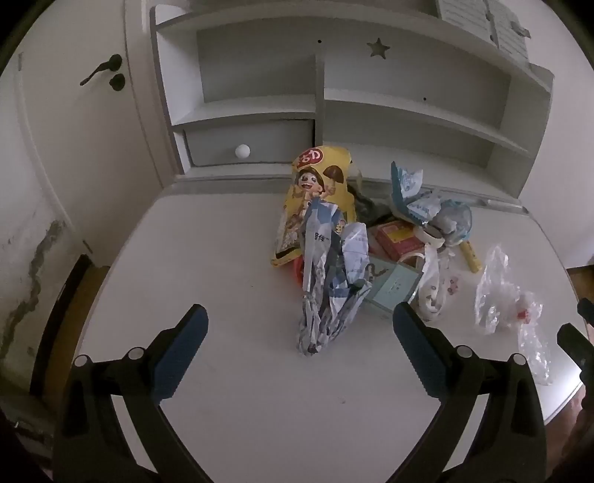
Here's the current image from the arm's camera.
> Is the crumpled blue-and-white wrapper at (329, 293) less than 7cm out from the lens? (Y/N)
N.
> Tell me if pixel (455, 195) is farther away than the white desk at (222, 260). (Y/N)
Y.
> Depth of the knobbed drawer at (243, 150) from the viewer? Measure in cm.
37.0cm.
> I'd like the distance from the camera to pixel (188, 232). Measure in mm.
284mm.
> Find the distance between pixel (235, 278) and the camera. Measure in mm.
234mm.
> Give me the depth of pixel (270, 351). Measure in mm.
180mm.
